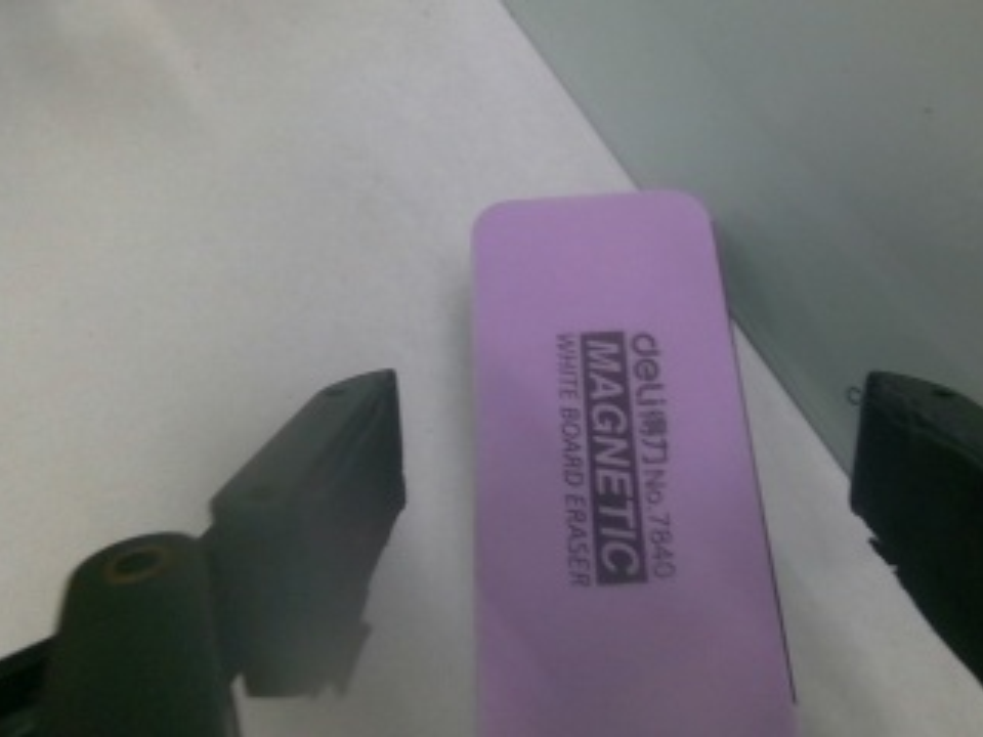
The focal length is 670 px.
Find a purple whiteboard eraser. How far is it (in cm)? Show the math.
Pixel: (628, 615)
Opposite edges: (476, 471), (750, 464)
Apparent size = √((750 − 476)² + (471 − 464)²) = 274 px
Real size ≈ 4.8 cm
Depth = focal length × real size ÷ apparent size = 670 × 4.8 ÷ 274 = 11.7 cm
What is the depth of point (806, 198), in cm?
13.5
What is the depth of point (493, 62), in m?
0.193
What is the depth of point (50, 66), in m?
0.194
